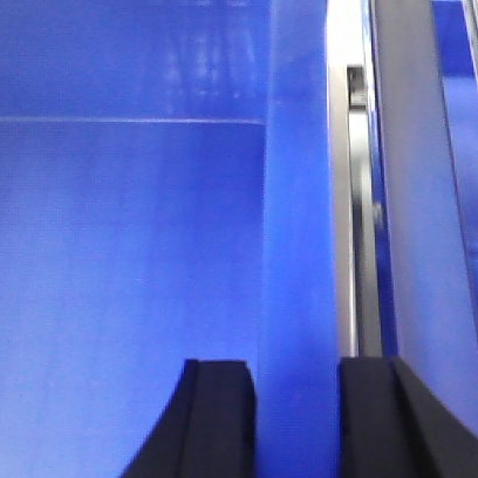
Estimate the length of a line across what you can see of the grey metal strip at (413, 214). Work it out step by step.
Actual span ≈ 3.5 cm
Endpoints: (388, 218), (457, 208)
Apparent span = √((457 − 388)² + (218 − 208)²) = 70 px
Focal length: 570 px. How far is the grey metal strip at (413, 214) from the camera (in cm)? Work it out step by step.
Depth = focal length × actual span ÷ apparent span = 570 × 3.5 ÷ 70 = 28.5 cm
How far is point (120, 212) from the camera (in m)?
0.293
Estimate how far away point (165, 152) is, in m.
0.311
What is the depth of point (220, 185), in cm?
31.4
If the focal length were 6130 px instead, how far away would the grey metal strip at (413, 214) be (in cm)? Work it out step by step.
Depth = focal length × actual span ÷ apparent span = 6130 × 3.5 ÷ 70 = 306.5 cm
